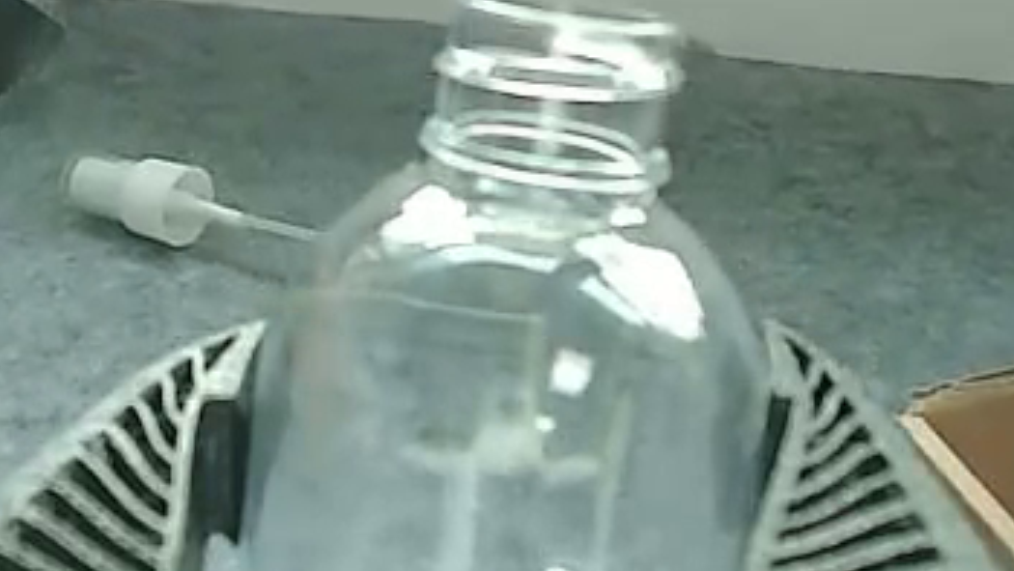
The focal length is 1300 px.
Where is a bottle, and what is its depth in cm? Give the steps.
Position in the image: (514, 378)
Endpoints: (253, 386), (763, 432)
Size in pixels = √((763 − 253)² + (432 − 386)²) = 512 px
Physical size ≈ 5.2 cm
Distance from the camera = focal length × physical size ÷ size in pixels = 1300 × 5.2 ÷ 512 = 13.2 cm
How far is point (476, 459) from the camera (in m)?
0.124
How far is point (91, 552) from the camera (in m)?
0.112
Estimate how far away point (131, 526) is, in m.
0.117
